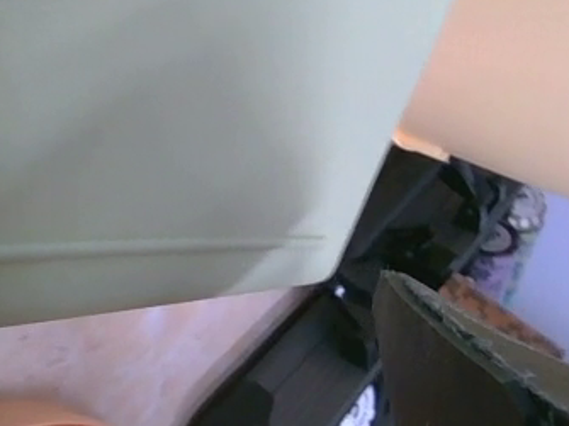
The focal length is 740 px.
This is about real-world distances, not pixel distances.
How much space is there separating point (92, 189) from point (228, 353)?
277 mm

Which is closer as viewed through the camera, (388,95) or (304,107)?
(304,107)

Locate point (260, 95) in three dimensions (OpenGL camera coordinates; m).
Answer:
(-0.004, 0.020, -0.123)

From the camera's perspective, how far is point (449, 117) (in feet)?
1.097

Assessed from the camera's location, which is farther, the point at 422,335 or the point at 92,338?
the point at 92,338

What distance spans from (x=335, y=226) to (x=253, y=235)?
0.118ft

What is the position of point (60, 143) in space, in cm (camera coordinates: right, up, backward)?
(-2.9, 0.9, -9.1)

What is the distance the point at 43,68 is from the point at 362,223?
1.053 feet

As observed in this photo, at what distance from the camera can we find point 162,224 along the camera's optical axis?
4.66 inches

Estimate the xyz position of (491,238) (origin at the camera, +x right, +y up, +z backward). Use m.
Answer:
(0.129, -0.015, -0.482)

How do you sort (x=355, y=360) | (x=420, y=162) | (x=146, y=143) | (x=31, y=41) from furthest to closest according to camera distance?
(x=420, y=162)
(x=355, y=360)
(x=146, y=143)
(x=31, y=41)

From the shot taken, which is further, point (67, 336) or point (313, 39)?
point (67, 336)

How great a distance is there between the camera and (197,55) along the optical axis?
0.343ft

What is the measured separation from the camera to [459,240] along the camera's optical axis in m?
0.438

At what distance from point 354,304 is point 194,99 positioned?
0.955 feet

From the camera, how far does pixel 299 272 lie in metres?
0.174

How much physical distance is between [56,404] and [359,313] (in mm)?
171

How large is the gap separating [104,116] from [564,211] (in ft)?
1.855

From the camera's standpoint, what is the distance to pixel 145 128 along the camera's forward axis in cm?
10.3

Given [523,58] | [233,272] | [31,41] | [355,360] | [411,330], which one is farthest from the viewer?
[355,360]

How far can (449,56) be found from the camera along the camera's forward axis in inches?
12.12

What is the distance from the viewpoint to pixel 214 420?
356 mm

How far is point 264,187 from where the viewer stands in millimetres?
140
